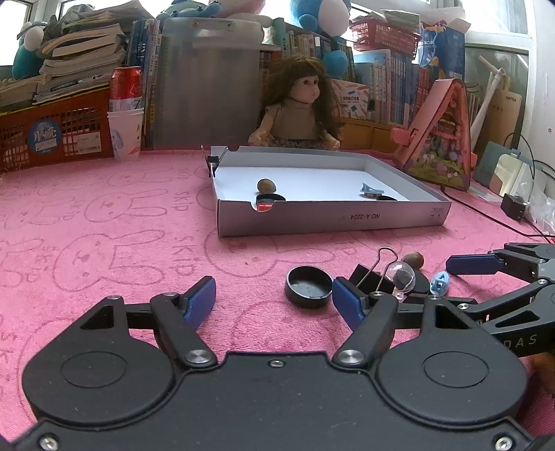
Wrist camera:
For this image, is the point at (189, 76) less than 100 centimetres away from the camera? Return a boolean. True
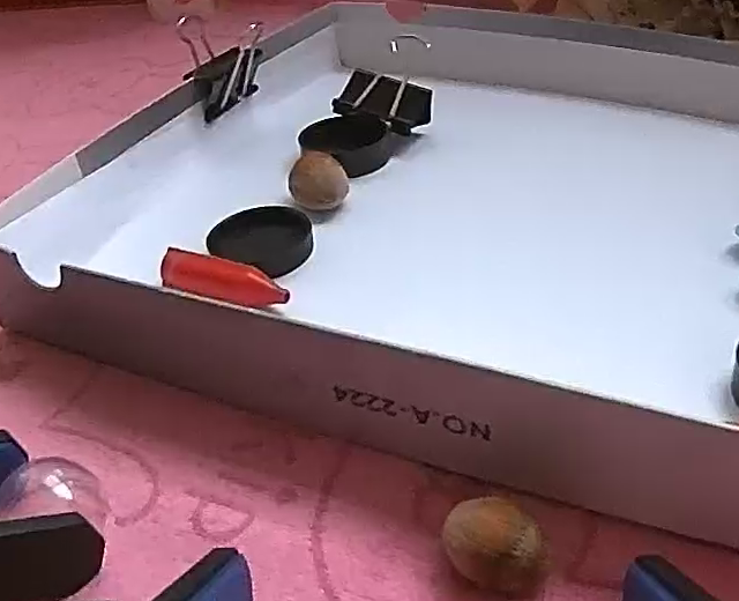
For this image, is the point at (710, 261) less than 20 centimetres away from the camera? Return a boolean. False
